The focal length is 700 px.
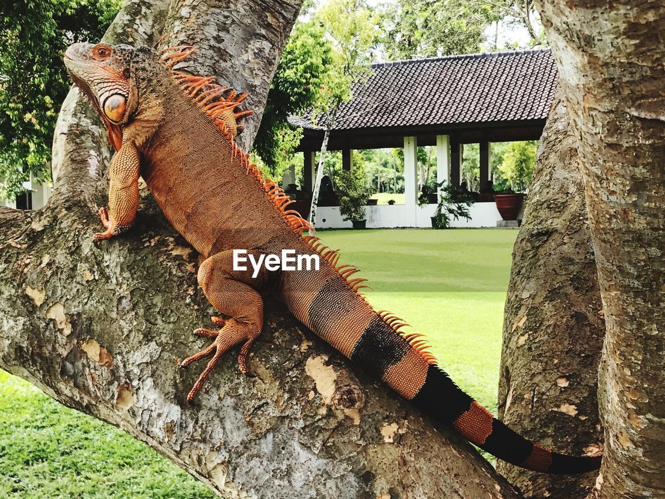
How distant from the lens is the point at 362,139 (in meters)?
18.6

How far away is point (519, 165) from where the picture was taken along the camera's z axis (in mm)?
25157

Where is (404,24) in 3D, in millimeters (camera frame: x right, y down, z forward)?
(2918, -9123, 28549)

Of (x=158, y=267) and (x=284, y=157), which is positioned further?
(x=284, y=157)

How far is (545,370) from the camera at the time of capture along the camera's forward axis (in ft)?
6.10

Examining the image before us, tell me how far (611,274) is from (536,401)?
2.76 feet

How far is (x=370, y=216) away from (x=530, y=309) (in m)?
15.8

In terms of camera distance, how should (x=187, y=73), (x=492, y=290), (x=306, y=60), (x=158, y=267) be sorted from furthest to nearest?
(x=306, y=60) → (x=492, y=290) → (x=187, y=73) → (x=158, y=267)

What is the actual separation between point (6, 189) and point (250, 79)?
9.15 metres

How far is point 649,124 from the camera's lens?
2.83ft

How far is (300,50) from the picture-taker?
1025 cm

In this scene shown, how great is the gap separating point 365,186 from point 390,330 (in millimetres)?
18576

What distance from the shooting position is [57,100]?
29.6 ft

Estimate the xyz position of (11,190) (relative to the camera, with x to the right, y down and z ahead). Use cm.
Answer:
(-463, -85, 1004)

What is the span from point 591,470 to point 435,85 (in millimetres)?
17731

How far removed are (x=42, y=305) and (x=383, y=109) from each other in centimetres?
1665

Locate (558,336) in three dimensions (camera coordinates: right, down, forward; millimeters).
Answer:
(611, 235, 1891)

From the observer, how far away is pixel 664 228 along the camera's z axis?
3.13 ft

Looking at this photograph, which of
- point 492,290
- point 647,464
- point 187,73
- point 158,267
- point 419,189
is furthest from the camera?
point 419,189

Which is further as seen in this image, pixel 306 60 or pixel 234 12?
pixel 306 60

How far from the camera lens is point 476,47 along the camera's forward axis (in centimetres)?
2889

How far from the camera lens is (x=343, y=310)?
1.56 meters

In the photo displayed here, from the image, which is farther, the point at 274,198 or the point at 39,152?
the point at 39,152
